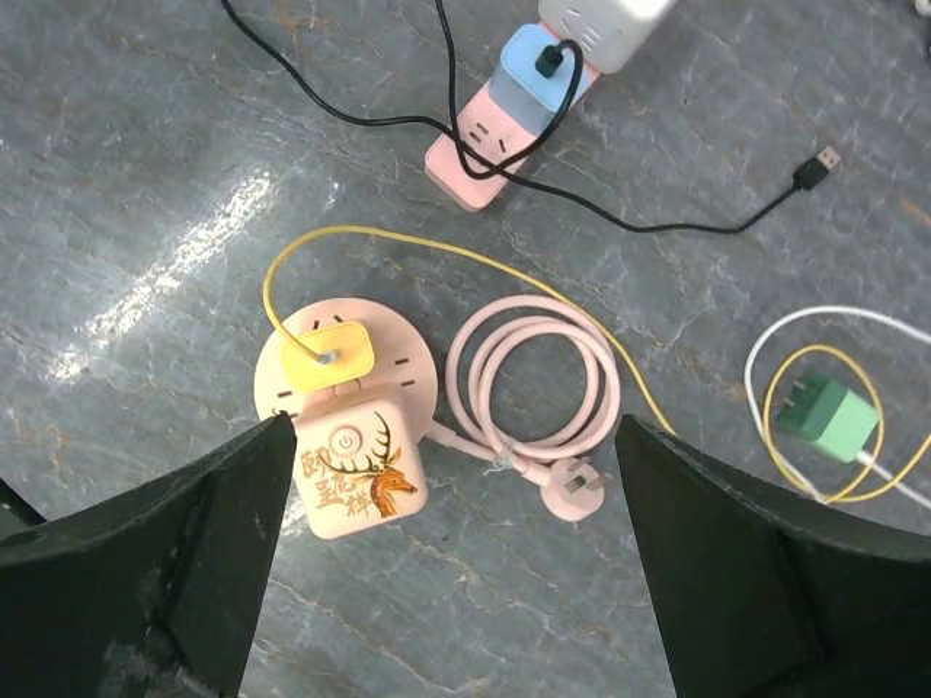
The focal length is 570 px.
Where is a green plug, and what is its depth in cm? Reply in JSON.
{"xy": [822, 413], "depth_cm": 35.3}
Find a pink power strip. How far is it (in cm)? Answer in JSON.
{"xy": [496, 137], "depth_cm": 31.4}
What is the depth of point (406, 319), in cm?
34.3
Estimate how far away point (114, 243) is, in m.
0.32
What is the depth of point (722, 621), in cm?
9.0
